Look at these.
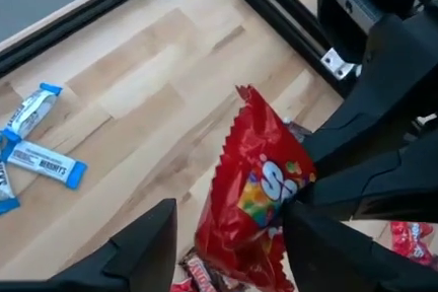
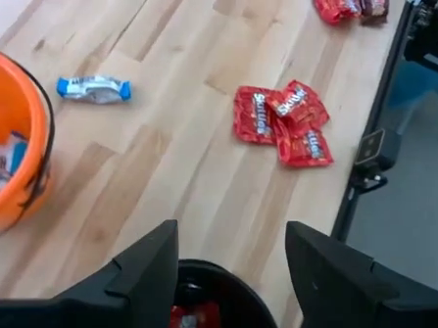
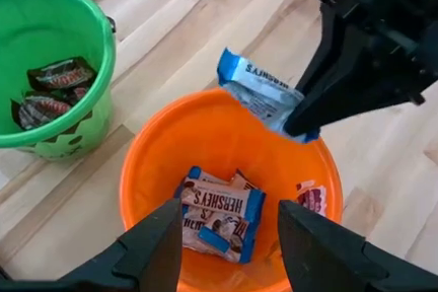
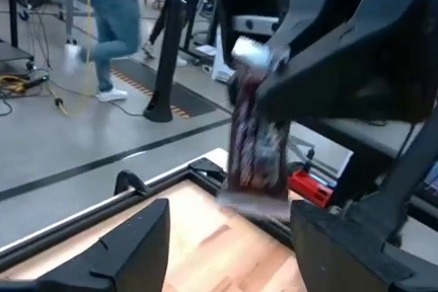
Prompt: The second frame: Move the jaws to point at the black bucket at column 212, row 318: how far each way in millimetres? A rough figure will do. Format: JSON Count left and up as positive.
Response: {"left_mm": 3, "up_mm": -180}

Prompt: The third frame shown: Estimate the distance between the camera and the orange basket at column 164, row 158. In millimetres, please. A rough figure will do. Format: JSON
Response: {"value_mm": 301}

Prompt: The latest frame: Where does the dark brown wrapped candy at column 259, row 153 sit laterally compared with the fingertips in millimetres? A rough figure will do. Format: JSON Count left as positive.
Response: {"left_mm": -10}

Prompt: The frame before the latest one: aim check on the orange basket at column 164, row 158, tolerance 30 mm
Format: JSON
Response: {"value": false}

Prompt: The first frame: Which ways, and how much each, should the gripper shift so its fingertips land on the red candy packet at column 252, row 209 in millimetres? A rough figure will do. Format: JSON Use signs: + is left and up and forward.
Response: {"left_mm": -4, "up_mm": 10, "forward_mm": -15}

